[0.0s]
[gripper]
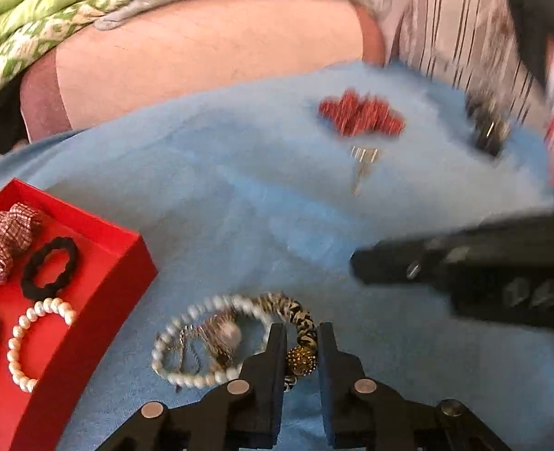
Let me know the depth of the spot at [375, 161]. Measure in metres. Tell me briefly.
It's roughly 0.265 m from the lens.
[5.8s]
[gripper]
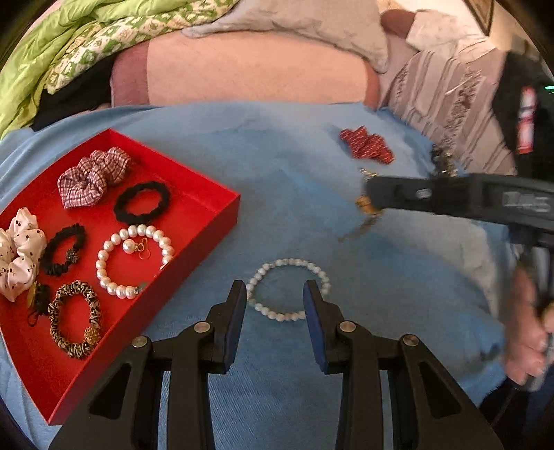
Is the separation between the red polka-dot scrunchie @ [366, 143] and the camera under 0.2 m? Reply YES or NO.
NO
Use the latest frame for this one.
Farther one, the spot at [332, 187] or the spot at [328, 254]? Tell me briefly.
My answer is the spot at [332, 187].
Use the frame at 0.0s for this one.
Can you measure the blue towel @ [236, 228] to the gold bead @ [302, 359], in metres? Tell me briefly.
It comes to 0.111 m.
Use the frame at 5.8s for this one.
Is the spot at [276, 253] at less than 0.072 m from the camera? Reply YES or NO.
NO
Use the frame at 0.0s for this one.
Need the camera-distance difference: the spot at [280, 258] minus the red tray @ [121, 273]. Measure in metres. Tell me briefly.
Looks like 0.043 m.
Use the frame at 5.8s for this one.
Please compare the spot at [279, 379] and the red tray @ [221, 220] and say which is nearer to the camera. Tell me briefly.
The spot at [279, 379], by the look of it.
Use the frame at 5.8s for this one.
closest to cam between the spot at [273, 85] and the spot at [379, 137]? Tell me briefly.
That's the spot at [379, 137].
